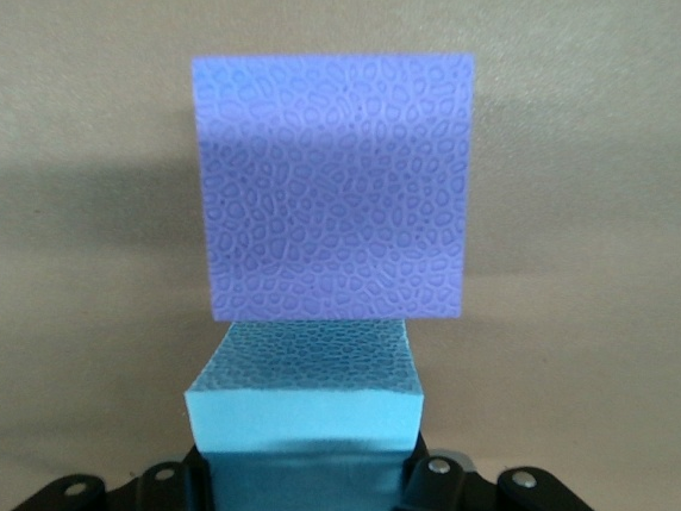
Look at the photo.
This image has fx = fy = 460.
Operator: Checking: how far is the spot at pixel (494, 444) from my camera right now?
Robot: 187 millimeters or so.
Operator: Find the depth of the spot at pixel (607, 415).
Robot: 184 millimeters, roughly.
Operator: Checking: how far is the spot at pixel (77, 97) from my camera right now?
Robot: It's roughly 157 millimeters from the lens.
